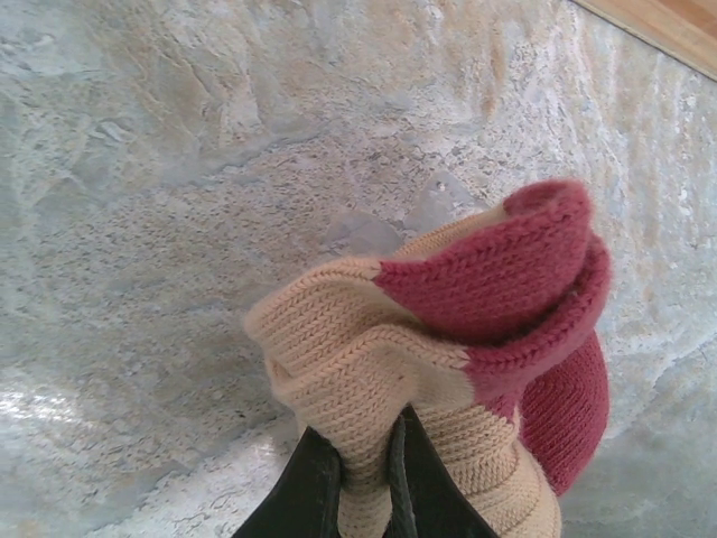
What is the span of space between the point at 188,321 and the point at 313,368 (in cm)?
4.7

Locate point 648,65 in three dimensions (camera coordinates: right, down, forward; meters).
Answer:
(0.102, -0.072, 0.152)

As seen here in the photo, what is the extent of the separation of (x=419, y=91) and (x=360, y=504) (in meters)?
0.106

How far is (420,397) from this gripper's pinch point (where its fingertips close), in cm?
1.7

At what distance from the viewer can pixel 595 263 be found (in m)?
0.086

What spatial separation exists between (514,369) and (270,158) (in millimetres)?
77

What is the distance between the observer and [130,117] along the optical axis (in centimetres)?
10.2

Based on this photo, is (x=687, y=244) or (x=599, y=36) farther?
(x=687, y=244)

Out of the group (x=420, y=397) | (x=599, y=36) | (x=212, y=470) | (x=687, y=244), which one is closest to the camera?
(x=420, y=397)

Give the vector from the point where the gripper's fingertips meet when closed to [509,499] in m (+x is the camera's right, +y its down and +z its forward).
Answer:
(0.033, 0.019, 0.003)

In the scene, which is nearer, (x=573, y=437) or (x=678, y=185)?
(x=573, y=437)

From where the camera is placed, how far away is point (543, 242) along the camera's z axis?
0.077m

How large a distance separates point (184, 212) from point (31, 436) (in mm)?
63

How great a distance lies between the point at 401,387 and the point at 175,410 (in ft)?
0.211

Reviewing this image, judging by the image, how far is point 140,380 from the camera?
108 millimetres

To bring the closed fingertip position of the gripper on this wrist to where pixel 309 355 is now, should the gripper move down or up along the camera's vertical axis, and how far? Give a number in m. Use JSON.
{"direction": "up", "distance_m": 0.017}

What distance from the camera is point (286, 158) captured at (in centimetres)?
11.5

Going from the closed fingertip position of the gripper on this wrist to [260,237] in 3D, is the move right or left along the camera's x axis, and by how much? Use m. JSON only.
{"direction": "left", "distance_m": 0.027}

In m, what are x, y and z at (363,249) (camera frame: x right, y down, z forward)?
(0.002, -0.006, 0.124)

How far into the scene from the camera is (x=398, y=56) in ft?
0.402

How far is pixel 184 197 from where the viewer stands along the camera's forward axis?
0.108 meters

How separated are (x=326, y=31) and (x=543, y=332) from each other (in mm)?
93

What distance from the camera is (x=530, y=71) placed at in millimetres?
137

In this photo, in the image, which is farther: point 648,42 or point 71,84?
point 648,42

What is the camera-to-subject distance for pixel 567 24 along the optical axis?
140 mm

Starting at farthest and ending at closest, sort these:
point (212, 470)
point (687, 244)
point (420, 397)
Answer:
point (687, 244) > point (212, 470) > point (420, 397)

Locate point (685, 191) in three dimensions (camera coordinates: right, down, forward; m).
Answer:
(0.124, -0.030, 0.164)
